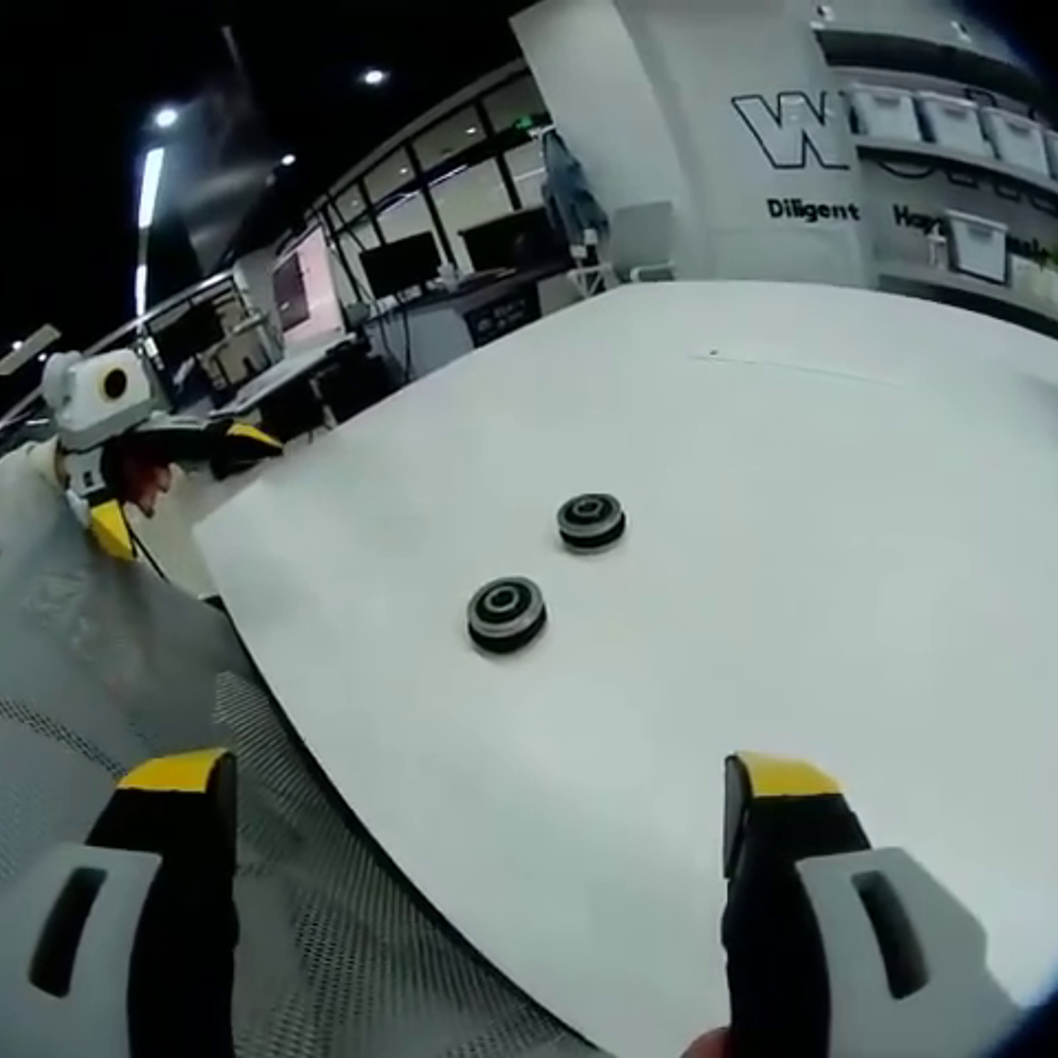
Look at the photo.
The true width of the small black-rimmed metal wheel @ x=505, y=616 is 4 cm.
